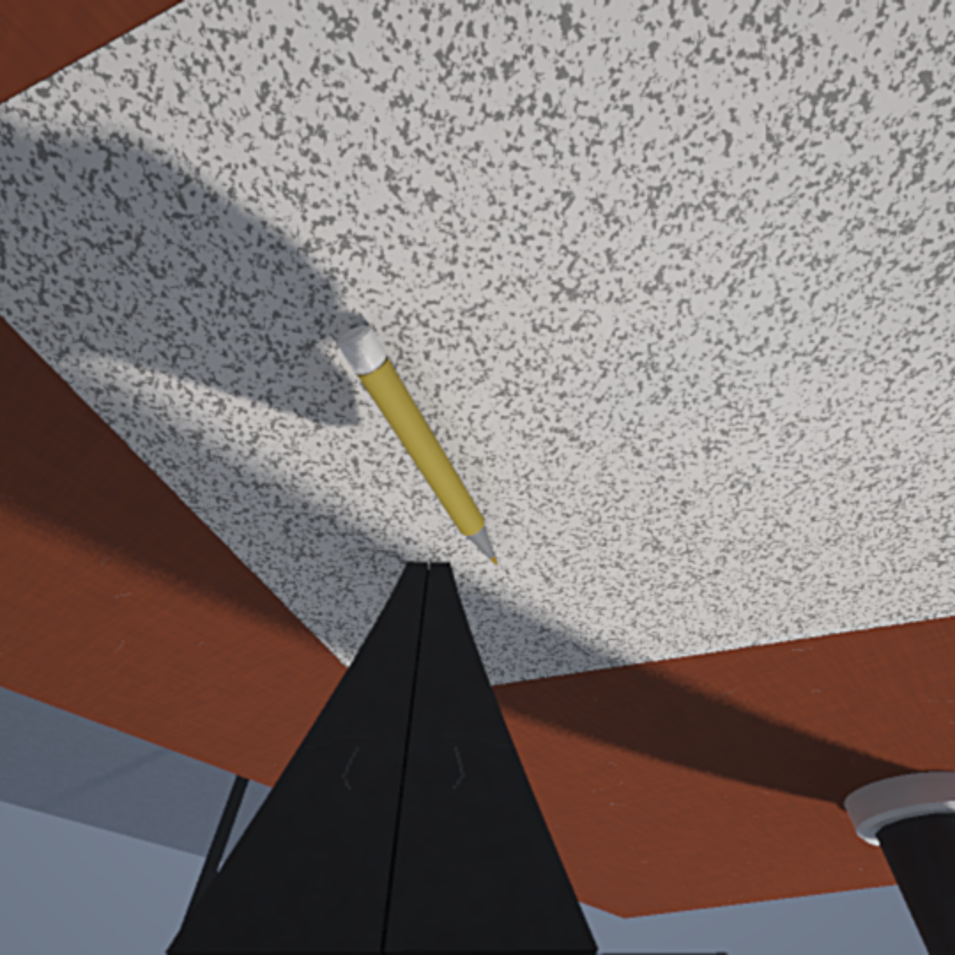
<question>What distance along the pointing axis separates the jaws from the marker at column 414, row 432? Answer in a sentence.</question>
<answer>Counting only the direction the gripper points, the marker at column 414, row 432 is ahead of the jaw tips by 46 millimetres.</answer>
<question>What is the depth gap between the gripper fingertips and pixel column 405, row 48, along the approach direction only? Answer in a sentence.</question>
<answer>To be level with pixel column 405, row 48, the gripper must still advance 53 millimetres.</answer>
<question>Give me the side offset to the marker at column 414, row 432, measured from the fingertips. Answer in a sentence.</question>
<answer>Centering the tool tip on the marker at column 414, row 432 calls for a sideways translation of 8 millimetres left.</answer>
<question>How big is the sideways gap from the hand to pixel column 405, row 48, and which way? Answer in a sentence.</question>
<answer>The arm's lateral step to align the jaws with pixel column 405, row 48 is 2 millimetres left.</answer>
